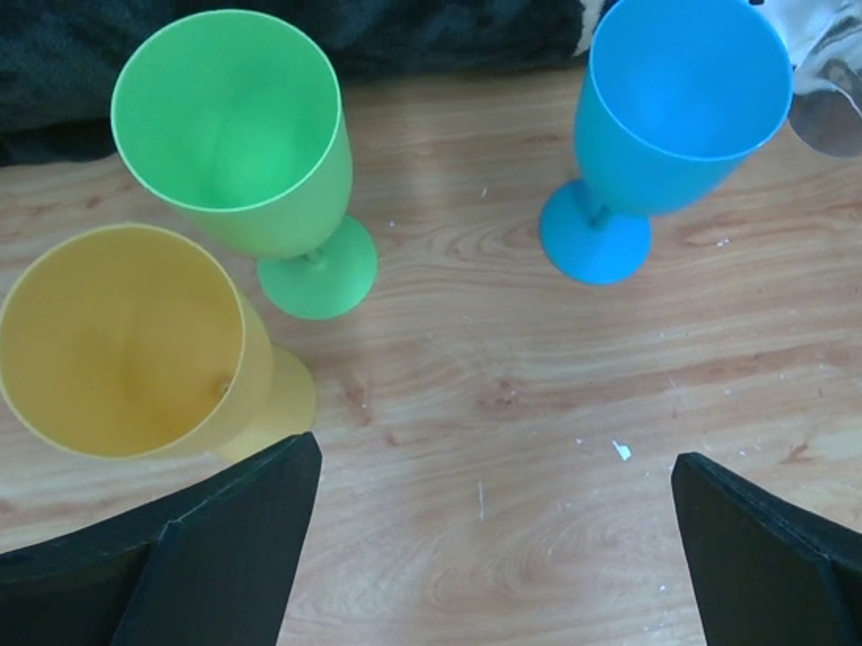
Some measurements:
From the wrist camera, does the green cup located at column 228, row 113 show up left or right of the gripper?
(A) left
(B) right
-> A
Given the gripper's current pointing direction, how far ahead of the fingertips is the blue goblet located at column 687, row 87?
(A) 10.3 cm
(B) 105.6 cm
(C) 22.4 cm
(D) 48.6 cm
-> C
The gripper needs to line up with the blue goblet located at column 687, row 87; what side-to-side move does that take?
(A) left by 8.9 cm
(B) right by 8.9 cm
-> B
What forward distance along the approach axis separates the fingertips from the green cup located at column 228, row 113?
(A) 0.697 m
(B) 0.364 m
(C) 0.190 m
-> C
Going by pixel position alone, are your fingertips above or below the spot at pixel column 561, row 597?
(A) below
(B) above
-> B
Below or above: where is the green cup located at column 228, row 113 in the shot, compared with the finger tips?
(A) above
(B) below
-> A
